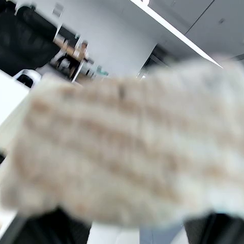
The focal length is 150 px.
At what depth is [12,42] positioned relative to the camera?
4.367 feet

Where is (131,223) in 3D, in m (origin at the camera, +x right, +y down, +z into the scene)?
(0.003, 0.032, 0.047)

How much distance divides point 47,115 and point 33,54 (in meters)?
1.58

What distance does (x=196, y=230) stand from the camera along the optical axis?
0.06 m

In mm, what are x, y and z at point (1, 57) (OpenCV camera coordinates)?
(-896, -482, 1267)

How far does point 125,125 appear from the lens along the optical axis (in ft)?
0.17

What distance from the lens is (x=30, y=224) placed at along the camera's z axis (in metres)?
0.05

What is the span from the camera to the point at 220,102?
0.176ft

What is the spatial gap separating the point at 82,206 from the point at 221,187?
0.05 m

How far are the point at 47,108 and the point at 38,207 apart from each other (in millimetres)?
33

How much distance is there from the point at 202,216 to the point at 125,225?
2.7 centimetres

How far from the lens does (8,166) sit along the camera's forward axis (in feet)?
0.18

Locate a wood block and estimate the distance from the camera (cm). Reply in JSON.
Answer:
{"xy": [142, 148], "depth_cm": 5.1}

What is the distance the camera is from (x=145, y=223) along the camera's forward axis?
46mm

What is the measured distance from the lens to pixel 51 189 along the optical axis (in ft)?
0.17
